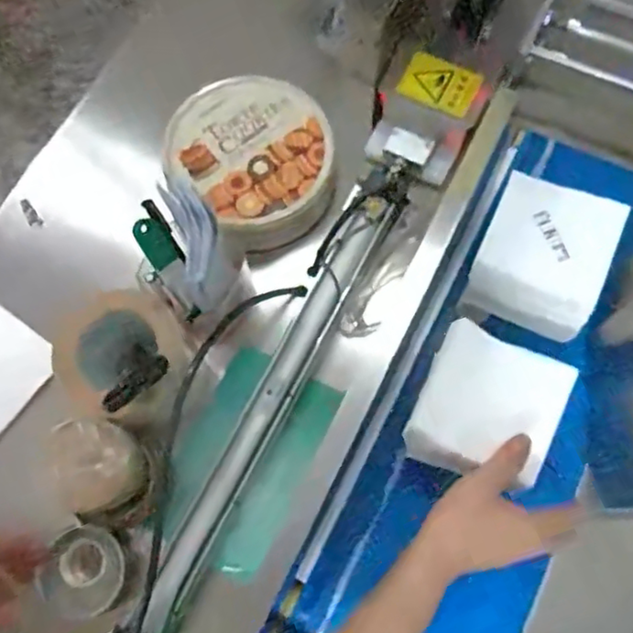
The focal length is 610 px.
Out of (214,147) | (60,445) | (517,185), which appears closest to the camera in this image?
(60,445)

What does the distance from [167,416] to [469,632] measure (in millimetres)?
347

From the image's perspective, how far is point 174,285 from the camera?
596mm

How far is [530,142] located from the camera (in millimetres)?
718

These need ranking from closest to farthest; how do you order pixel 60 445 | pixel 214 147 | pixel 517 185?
1. pixel 60 445
2. pixel 517 185
3. pixel 214 147

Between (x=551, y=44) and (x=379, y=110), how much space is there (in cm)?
20.3

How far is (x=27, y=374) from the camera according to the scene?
2.143 feet

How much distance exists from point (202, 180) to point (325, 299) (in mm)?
182

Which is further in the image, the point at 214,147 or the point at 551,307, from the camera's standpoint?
the point at 214,147

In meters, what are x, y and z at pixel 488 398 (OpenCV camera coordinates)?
(0.158, 0.076, 0.558)

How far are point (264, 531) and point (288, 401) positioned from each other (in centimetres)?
12.9

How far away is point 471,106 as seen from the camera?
26.28 inches

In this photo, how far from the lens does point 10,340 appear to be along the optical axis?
2.167 ft

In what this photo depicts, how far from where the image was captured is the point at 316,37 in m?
0.762

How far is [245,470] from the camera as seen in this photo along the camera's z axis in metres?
0.582

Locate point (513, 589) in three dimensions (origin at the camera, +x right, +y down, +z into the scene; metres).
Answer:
(0.188, 0.261, 0.577)

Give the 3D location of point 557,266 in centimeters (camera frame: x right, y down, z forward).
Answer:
(22.5, -4.7, 57.2)

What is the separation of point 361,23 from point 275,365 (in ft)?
1.448

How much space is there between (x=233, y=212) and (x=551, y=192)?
12.47 inches

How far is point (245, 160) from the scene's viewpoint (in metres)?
0.665

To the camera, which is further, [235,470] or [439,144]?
[439,144]

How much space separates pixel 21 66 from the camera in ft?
5.671
